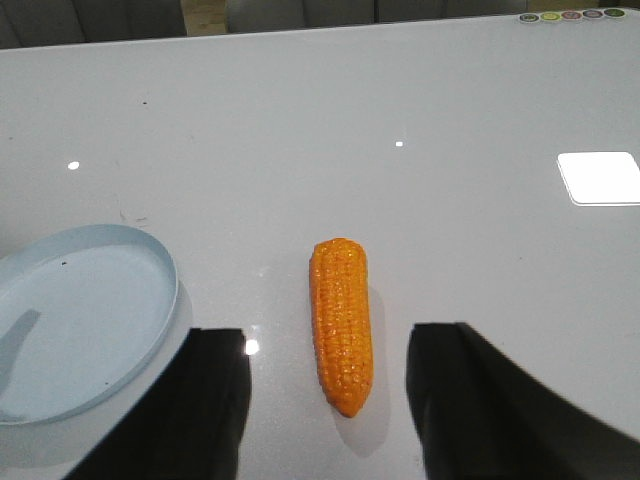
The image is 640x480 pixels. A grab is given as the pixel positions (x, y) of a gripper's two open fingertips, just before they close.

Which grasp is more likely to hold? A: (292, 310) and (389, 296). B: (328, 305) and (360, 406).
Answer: A

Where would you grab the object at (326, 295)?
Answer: [[298, 330], [385, 327]]

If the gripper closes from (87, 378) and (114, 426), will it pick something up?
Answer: Yes

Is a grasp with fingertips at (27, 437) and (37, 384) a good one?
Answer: No

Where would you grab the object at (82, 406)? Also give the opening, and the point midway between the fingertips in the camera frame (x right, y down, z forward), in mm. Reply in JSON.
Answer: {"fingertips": [[118, 370], [138, 392]], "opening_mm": 27, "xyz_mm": [-137, 112, 362]}

